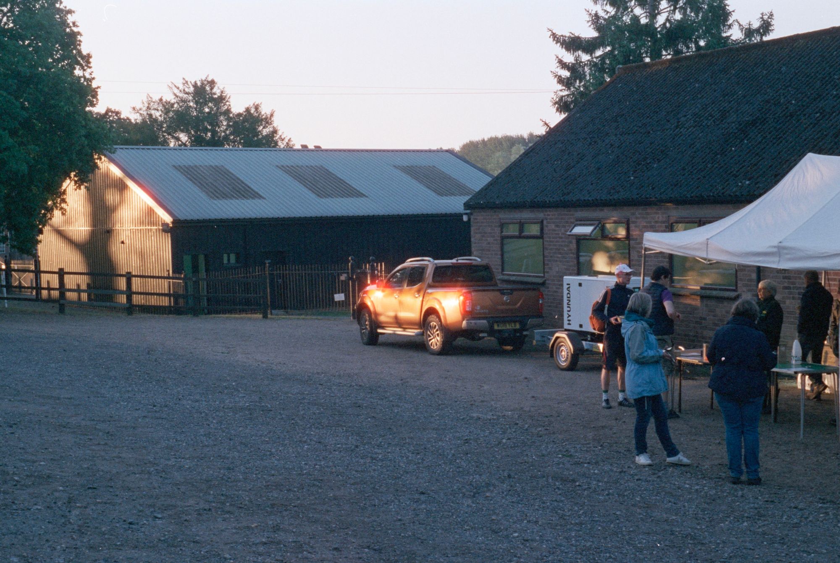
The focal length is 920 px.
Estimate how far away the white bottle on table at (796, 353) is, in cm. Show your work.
Edge pixels: (797, 339), (795, 364)
Physical size ≈ 27.9 cm
Apparent size = √((797 − 795)² + (364 − 339)²) = 25 px
Depth = focal length × physical size / apparent size = 920 × 27.9 / 25 = 1026.7 cm
